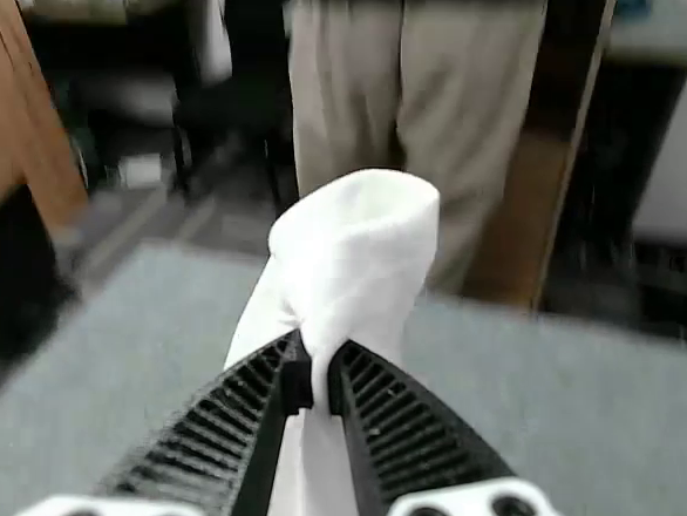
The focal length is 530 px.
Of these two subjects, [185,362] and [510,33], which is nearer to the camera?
[185,362]

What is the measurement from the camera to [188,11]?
200.5 centimetres

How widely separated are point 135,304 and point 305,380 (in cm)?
58.7

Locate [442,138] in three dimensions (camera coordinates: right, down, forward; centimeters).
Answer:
(15.1, -18.2, 81.7)

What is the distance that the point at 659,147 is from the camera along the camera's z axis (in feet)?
4.53

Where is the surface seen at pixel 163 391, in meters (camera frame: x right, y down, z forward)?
(-0.182, 0.134, 0.540)

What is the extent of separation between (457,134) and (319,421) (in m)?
0.73

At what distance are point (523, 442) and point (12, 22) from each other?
1834 millimetres

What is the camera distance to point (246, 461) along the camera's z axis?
88mm

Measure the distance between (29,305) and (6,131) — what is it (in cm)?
54.5

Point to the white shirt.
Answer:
[353, 242]

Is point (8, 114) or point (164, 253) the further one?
point (8, 114)

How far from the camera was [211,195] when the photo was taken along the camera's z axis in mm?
2085

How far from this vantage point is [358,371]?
0.387ft

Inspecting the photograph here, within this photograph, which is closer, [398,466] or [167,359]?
[398,466]

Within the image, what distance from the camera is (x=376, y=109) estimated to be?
2.765 ft

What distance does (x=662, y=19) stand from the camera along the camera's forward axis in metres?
1.20

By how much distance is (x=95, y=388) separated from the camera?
55.1 centimetres
